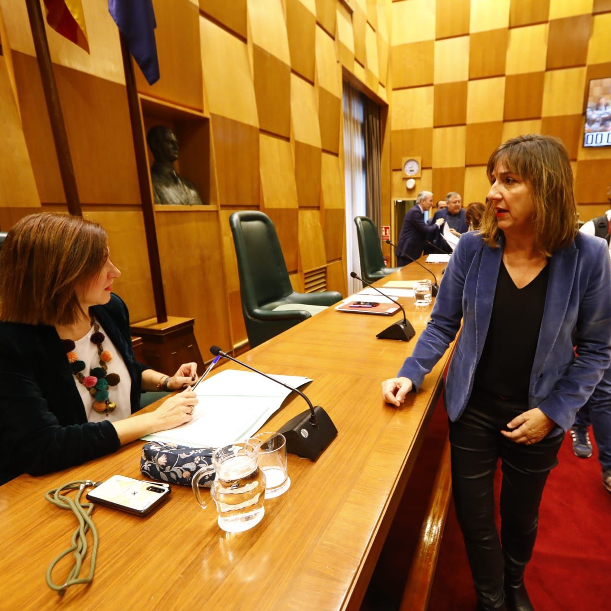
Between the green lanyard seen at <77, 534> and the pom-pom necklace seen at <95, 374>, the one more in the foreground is the green lanyard.
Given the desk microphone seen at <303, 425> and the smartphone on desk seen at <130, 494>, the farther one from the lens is the desk microphone.
